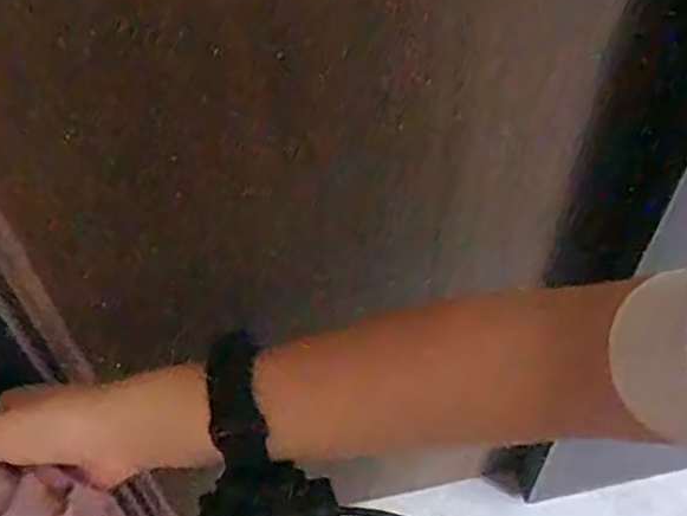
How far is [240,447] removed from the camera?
40.3cm

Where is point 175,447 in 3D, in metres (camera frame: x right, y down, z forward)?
(-0.088, 0.100, 0.413)

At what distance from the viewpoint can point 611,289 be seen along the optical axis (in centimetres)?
35.6

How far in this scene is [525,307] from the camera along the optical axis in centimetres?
37.3

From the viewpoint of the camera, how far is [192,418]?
411 millimetres

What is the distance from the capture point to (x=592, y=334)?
0.365 metres

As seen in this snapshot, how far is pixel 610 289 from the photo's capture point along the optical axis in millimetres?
356

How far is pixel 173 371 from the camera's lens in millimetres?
406

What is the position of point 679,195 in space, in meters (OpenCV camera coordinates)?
(0.209, -0.038, 0.489)

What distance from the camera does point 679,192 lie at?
487 mm

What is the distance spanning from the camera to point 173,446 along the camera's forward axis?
0.413 metres

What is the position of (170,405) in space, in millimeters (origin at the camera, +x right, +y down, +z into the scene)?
(-90, 77, 409)
